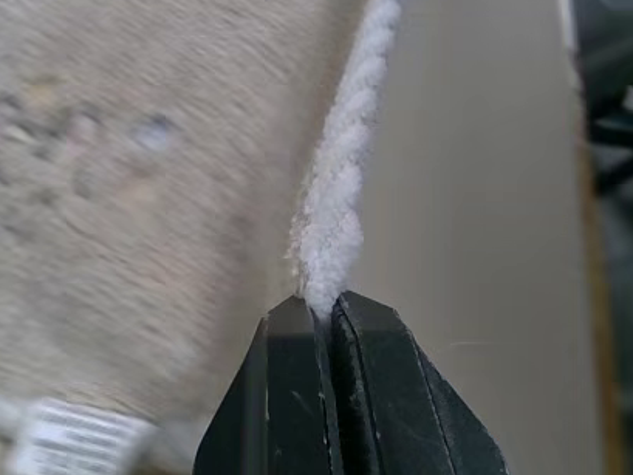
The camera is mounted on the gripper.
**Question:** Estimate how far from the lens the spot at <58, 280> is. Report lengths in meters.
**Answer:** ~0.128m

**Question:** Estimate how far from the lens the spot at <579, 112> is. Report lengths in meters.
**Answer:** ~0.178m

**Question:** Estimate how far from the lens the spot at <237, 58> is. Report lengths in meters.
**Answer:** ~0.164m

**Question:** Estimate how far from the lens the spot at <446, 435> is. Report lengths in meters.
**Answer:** ~0.065m

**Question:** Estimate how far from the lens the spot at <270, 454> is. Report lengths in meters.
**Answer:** ~0.060m

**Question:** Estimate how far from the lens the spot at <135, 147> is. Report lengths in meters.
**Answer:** ~0.149m

